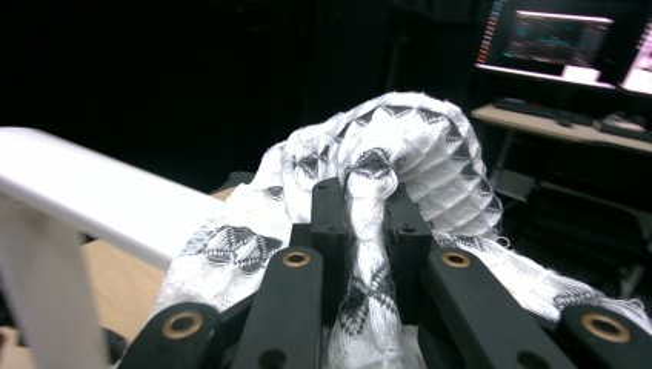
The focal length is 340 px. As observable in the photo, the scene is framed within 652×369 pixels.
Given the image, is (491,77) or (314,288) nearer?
(314,288)

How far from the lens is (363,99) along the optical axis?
184.0 centimetres

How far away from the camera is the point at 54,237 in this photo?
18.5 centimetres

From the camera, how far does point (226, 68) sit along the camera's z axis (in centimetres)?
155.8

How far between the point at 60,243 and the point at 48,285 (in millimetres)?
26

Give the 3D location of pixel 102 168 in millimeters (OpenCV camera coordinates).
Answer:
(-120, -9, 179)

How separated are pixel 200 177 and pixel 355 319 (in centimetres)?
170.2

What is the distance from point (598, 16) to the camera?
1497mm

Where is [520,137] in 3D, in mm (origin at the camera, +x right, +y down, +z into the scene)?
(1023, -244, 1743)

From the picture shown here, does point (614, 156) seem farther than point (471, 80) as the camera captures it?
No

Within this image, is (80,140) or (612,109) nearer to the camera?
(80,140)

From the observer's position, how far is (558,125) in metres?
1.486

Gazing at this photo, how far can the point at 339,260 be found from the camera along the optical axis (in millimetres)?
77

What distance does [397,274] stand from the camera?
0.254ft

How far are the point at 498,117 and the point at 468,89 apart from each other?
39.2cm

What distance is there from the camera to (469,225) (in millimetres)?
123

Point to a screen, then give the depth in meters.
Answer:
(549,39), 1.606 meters

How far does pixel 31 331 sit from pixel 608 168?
4.845 feet
